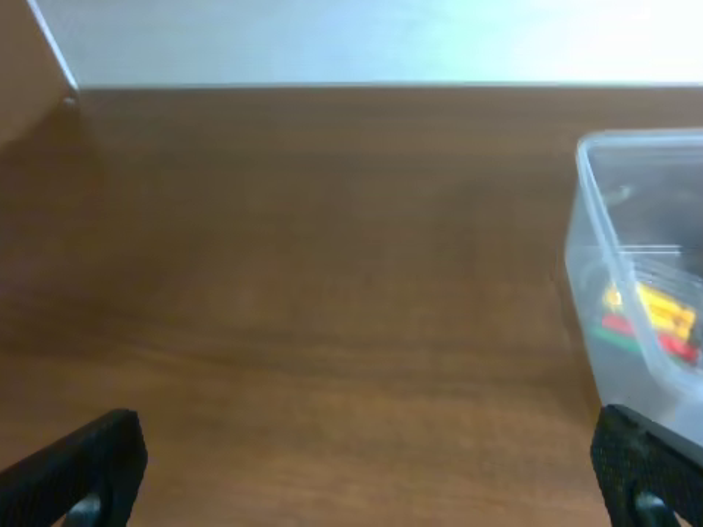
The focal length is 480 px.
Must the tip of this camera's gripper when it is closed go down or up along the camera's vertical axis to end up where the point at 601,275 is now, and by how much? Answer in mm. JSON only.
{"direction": "up", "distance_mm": 27}

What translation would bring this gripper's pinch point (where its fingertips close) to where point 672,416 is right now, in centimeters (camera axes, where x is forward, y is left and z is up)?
(11.6, -14.5, -3.7)

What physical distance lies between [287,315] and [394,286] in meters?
0.083

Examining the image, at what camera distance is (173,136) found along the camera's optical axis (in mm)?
561

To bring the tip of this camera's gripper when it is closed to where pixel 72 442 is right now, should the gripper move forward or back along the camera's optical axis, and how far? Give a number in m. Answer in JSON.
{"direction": "back", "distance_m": 0.017}

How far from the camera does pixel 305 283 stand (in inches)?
14.83

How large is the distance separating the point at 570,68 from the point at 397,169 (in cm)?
26.1

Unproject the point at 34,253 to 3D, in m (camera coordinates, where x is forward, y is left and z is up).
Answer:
(0.440, 0.286, 0.008)

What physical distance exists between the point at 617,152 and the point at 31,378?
43.0 cm

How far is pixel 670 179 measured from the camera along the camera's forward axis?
0.311 meters

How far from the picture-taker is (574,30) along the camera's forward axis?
0.514 meters

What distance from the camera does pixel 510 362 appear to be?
1.007 ft

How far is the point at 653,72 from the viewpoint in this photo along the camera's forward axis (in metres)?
0.528

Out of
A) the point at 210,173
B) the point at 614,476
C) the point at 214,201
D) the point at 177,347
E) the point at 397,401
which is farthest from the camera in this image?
the point at 210,173

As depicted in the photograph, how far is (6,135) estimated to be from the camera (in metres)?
0.600

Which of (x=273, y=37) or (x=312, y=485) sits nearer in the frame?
(x=312, y=485)

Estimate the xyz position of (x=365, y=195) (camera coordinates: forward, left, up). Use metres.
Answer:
(0.445, -0.013, 0.063)

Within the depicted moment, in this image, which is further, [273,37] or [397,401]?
[273,37]

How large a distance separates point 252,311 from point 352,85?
1.190ft

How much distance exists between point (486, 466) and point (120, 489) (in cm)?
22.4

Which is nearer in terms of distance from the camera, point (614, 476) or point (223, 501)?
point (614, 476)

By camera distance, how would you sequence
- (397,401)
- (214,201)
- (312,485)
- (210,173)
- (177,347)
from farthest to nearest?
(210,173) → (214,201) → (177,347) → (397,401) → (312,485)

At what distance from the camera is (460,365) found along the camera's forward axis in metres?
0.310

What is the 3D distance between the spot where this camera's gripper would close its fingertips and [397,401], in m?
0.211

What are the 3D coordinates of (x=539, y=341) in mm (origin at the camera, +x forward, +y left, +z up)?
(315, -127, -53)

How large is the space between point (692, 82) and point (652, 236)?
0.302m

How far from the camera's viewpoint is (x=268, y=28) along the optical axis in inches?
22.79
